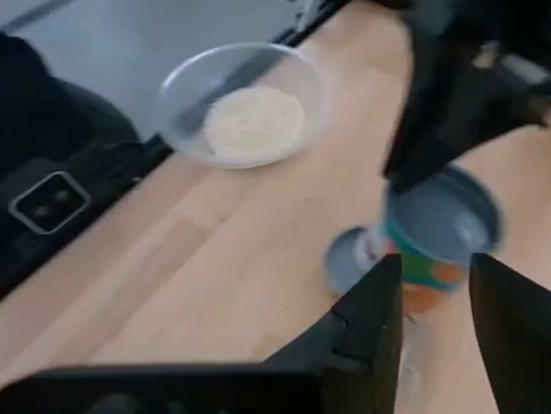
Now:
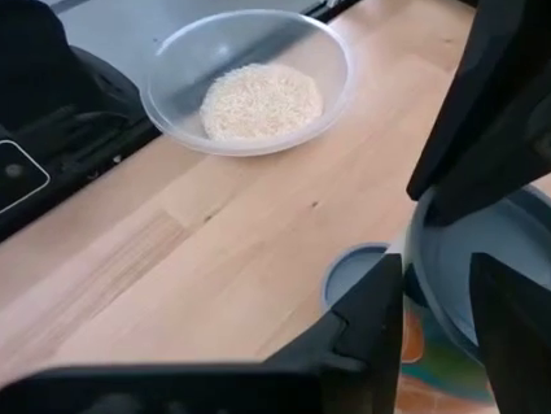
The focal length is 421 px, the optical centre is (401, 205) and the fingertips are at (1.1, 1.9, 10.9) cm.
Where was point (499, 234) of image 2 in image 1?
[443, 203]
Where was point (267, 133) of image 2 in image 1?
[263, 146]
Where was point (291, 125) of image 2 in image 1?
[281, 138]
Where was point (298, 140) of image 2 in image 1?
[289, 151]
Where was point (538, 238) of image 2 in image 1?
[469, 200]
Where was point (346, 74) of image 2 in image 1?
[321, 91]
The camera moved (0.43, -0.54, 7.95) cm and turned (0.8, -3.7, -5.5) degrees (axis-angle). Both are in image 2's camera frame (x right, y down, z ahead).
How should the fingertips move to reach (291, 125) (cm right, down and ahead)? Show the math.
Match in image 1: (281, 138)
Lens distortion: small
Corrected for the turn = (281, 138) rotated by (-0.8, 3.7, 5.5) degrees = (317, 135)
Shift in x = 317 - 291 = 26 px
Pixels from centre = 317 - 401 = -84 px
Depth = (focal length × move right - pixels from centre × move ahead) / shift = (421 × 0.43 - (-84) × 7.95) / 26 = (181.03 - (-667.8)) / 26 = 848.83 / 26 = 32.6 cm
Right of the camera = (x - centre x) × depth / focal length = (291 - 401) × 32.6 / 421 = -8.5 cm
Down from the camera = (y - centre y) × depth / focal length = (125 - 205) × 32.6 / 421 = -6.2 cm
From the fingertips = (right, down, depth) - fingertips = (-8.5, -6.2, 32.6) - (1.1, 1.9, 10.9) = (-9.6, -8.1, 21.7) cm
Is that point where the fingertips would close? no
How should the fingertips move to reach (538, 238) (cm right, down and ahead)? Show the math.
Match in image 1: (469, 200)
Lens distortion: small
Corrected for the turn = (469, 200) rotated by (-0.8, 3.7, 5.5) degrees = (497, 214)
Shift in x = 497 - 538 = -41 px
Pixels from centre = 497 - 401 = 96 px
Depth = (focal length × move right - pixels from centre × move ahead) / shift = (421 × 0.43 - 96 × 7.95) / (-41) = (181.03 - 763.2) / (-41) = -582.17 / (-41) = 14.2 cm
Right of the camera = (x - centre x) × depth / focal length = (538 - 401) × 14.2 / 421 = 4.6 cm
Down from the camera = (y - centre y) × depth / focal length = (238 - 205) × 14.2 / 421 = 1.1 cm
From the fingertips = (right, down, depth) - fingertips = (4.6, 1.1, 14.2) - (1.1, 1.9, 10.9) = (3.5, -0.8, 3.3) cm
Is that point where the fingertips would close? no
